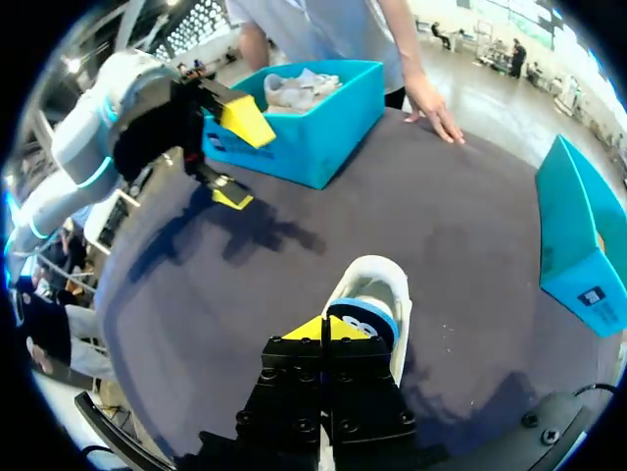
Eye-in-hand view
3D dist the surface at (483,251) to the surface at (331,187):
10 in
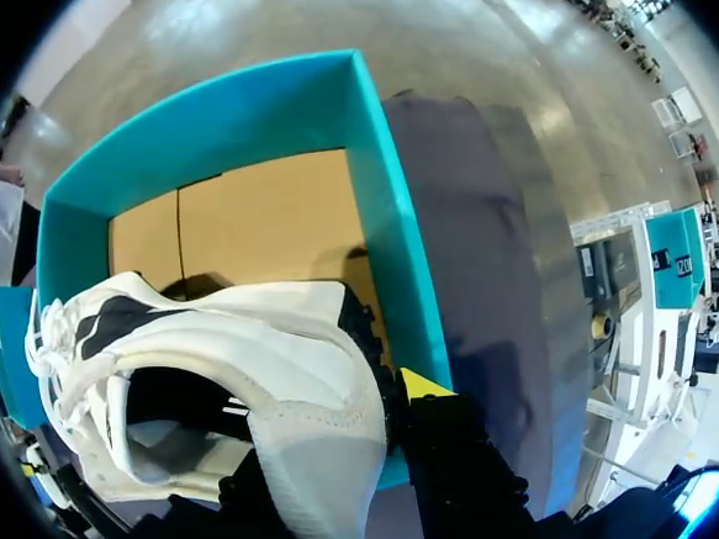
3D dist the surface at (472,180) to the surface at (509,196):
2 in
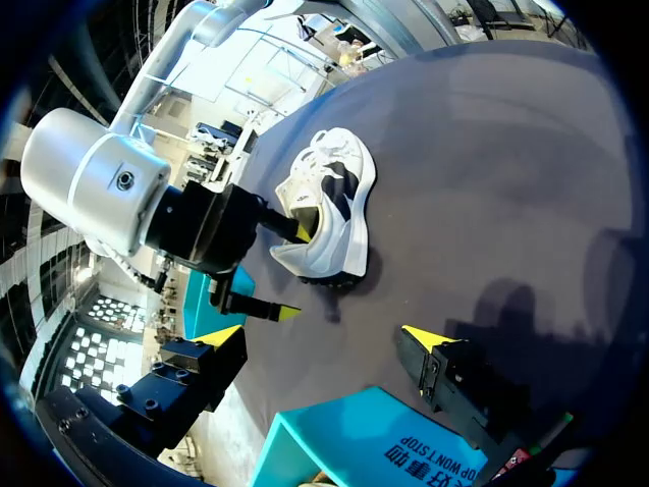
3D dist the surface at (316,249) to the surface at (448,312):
7 in
